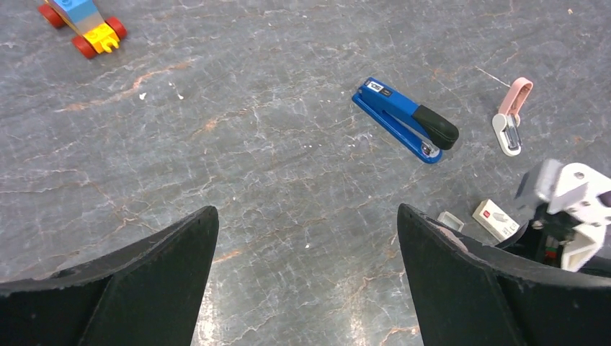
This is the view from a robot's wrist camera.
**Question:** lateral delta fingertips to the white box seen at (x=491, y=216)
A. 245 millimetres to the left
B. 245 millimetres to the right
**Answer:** B. 245 millimetres to the right

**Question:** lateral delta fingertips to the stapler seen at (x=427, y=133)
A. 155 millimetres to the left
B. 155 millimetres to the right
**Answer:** B. 155 millimetres to the right

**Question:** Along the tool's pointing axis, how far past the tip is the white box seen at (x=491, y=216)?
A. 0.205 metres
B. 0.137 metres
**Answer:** B. 0.137 metres

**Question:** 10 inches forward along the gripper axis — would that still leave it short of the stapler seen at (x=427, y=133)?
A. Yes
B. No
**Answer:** B. No

